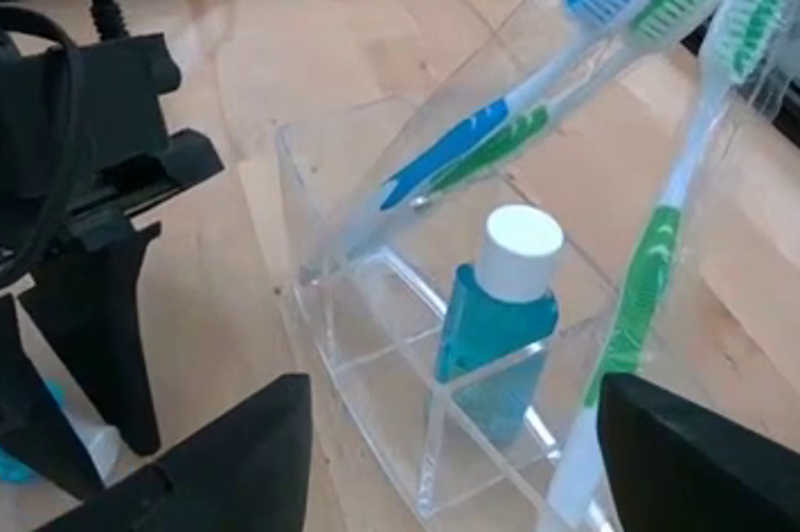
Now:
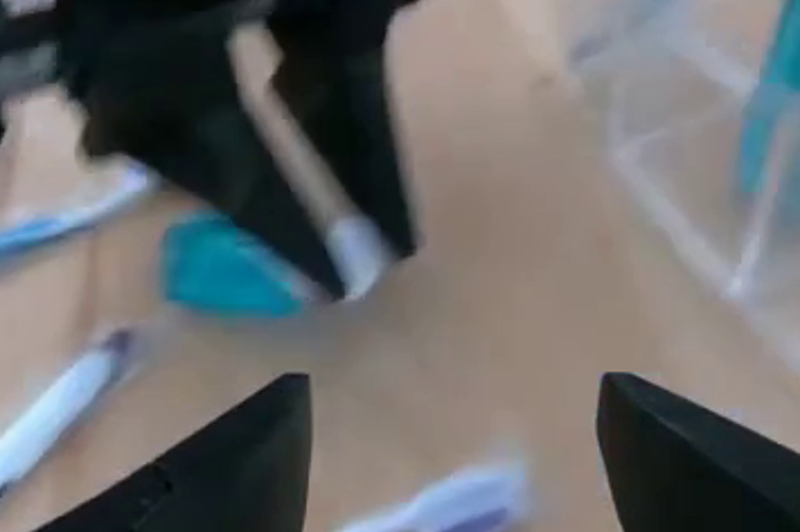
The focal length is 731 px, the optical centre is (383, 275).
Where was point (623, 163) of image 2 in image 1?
[338, 376]
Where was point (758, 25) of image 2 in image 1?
[458, 255]
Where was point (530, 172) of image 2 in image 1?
[256, 379]
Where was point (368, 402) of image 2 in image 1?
out of view
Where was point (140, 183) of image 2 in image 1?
out of view
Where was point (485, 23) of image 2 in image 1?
[231, 224]
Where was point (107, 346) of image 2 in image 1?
out of view
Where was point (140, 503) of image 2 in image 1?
on the gripper
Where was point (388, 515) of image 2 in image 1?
out of view
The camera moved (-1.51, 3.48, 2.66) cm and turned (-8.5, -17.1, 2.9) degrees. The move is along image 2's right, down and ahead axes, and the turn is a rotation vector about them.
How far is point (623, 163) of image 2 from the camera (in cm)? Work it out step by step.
Same point in image 1: (338, 376)
Lens distortion: small
Corrected for the turn = (338, 376) rotated by (8.5, 17.1, -2.9) degrees = (562, 264)
Parallax in y = 264 - 163 = 101 px
Pixels from centre = 264 - 275 = -11 px
Depth = (focal length * move down - pixels from centre * move ahead) / parallax = (731 * 3.48 - (-11) * 2.66) / 101 = (2543.88 - (-29.26)) / 101 = 2573.14 / 101 = 25.5 cm
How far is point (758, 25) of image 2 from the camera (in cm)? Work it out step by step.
Same point in image 1: (458, 255)
Lens distortion: small
Corrected for the turn = (458, 255) rotated by (8.5, 17.1, -2.9) degrees = (692, 128)
Parallax in y = 128 - 25 = 103 px
Pixels from centre = 128 - 275 = -147 px
Depth = (focal length * move down - pixels from centre * move ahead) / parallax = (731 * 3.48 - (-147) * 2.66) / 103 = (2543.88 - (-391.02)) / 103 = 2934.9 / 103 = 28.5 cm
